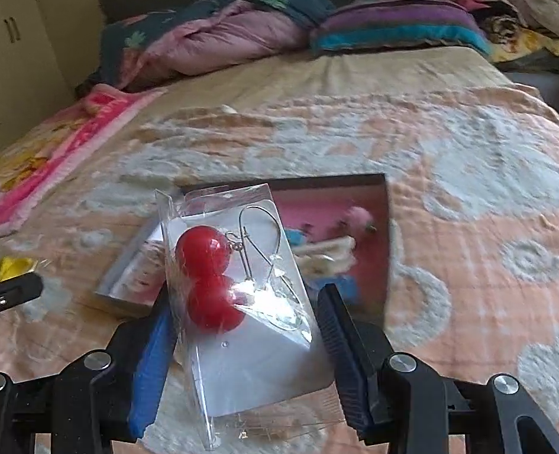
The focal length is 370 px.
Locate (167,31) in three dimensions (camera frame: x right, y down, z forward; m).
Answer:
(-0.432, -0.766, 1.225)

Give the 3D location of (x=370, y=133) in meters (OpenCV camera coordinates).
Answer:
(0.164, -0.164, 0.618)

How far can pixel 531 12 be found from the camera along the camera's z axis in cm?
108.8

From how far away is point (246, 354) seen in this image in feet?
0.358

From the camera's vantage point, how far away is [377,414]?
0.222 ft

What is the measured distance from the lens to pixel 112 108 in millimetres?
1048

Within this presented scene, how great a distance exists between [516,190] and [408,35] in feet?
2.843

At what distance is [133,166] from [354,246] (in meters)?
0.526

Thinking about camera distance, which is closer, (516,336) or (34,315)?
(516,336)

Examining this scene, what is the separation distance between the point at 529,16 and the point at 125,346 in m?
1.801

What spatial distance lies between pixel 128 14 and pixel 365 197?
230.5 centimetres

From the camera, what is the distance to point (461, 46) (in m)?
0.997

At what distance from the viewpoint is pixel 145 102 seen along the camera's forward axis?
3.883 ft

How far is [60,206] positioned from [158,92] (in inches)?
29.93

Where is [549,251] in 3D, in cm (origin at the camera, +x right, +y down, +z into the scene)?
(29.3, 3.2, 31.1)

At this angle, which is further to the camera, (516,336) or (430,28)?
(430,28)

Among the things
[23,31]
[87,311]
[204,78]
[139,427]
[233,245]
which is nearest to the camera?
[139,427]

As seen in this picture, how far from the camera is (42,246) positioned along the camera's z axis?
0.533 m

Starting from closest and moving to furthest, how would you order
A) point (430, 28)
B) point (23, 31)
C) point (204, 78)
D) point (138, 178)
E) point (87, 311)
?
point (87, 311) → point (138, 178) → point (430, 28) → point (204, 78) → point (23, 31)

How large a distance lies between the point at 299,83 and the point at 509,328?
34.25 inches

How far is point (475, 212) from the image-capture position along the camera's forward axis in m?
0.394

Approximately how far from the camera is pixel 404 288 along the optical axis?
33.5 centimetres

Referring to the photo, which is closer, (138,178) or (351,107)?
(138,178)
